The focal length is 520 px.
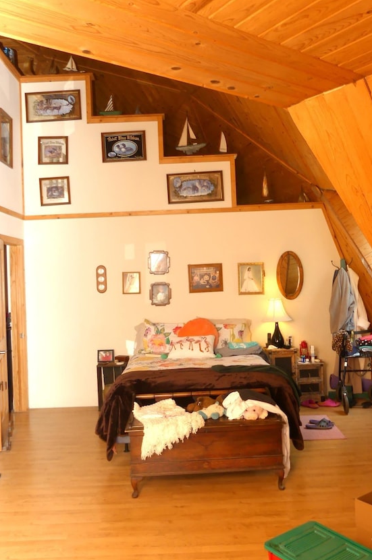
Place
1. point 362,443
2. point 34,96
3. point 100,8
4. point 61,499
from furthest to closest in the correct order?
1. point 34,96
2. point 362,443
3. point 61,499
4. point 100,8

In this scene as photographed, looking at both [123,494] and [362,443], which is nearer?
[123,494]

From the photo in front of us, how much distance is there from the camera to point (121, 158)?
6570 mm

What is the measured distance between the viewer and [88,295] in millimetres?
6590

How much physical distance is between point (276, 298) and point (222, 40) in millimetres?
5113

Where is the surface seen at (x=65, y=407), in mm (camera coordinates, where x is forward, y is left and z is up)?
(6528, 1510, -1592)

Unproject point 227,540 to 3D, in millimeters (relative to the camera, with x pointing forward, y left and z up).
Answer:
(3185, -248, -1570)

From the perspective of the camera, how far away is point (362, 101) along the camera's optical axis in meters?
2.05

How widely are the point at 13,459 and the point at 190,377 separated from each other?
1.77 m

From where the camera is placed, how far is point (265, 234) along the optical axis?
261 inches

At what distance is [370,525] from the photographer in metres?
2.55

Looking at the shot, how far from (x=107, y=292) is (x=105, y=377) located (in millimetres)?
1059

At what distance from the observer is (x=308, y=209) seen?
6624 mm

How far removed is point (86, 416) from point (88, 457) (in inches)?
56.3

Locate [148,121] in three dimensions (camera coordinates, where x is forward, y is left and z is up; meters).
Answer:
(6.57, 0.47, 2.02)

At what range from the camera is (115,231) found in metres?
6.60

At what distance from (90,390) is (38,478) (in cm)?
230

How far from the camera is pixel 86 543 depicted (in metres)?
3.22

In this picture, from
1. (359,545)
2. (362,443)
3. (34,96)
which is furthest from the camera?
(34,96)

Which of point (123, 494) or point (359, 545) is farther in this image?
point (123, 494)

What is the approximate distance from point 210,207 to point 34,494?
13.0 ft

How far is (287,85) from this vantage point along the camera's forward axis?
6.70 ft

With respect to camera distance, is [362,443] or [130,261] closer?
[362,443]
